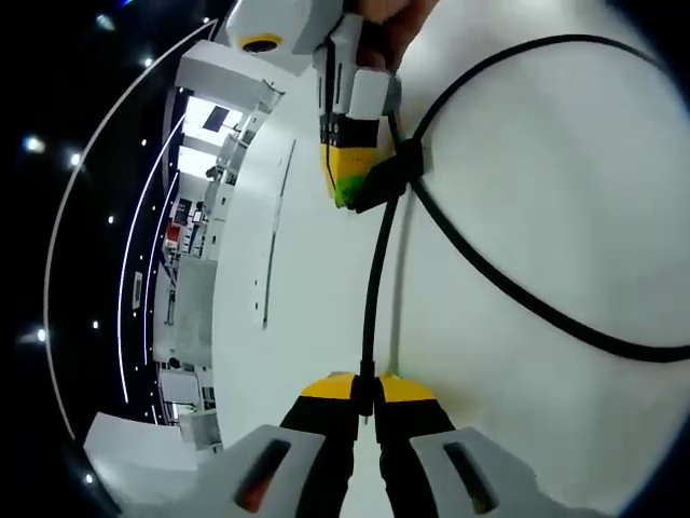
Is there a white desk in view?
Yep.

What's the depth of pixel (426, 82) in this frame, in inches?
5.5

